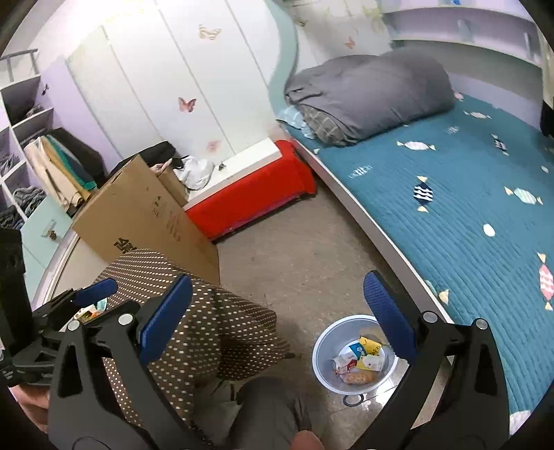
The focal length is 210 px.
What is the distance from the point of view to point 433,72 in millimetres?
679

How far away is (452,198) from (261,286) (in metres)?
0.954

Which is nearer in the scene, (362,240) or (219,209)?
(362,240)

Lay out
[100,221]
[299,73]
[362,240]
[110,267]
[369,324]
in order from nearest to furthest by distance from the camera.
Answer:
1. [110,267]
2. [369,324]
3. [100,221]
4. [362,240]
5. [299,73]

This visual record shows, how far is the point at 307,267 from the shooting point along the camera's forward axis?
1052 millimetres

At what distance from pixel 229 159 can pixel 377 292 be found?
145.5 cm

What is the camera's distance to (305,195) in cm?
144.3

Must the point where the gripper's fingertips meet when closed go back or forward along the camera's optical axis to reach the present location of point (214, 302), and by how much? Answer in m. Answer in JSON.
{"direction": "forward", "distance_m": 0.165}

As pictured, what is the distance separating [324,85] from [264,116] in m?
0.565

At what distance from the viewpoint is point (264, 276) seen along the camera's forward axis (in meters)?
1.119

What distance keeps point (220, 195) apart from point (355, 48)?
1.420 metres

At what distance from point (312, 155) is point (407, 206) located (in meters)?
0.574

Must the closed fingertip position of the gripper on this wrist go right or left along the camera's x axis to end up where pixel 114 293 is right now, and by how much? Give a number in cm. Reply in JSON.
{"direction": "left", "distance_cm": 17.7}

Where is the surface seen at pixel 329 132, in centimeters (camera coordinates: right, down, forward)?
(21.6, -34.3, 83.9)

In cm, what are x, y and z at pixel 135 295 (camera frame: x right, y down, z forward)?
(-26.1, 15.1, 30.6)

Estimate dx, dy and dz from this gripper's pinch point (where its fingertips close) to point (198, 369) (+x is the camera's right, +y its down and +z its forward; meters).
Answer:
(-0.098, 0.153, 0.066)

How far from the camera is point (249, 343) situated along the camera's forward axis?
344 millimetres

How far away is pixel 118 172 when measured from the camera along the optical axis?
2.739ft

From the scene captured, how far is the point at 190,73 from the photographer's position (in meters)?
1.062

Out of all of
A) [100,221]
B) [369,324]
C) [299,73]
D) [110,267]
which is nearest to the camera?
[110,267]

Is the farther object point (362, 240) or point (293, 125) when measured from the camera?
point (293, 125)

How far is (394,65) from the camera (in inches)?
29.08

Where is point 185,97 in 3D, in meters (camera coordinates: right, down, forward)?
(-0.605, -0.758, 1.143)

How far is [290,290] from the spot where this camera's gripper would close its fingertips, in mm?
932

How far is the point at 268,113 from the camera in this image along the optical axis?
1348mm

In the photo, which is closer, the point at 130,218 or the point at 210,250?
the point at 130,218

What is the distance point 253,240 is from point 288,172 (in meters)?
0.471
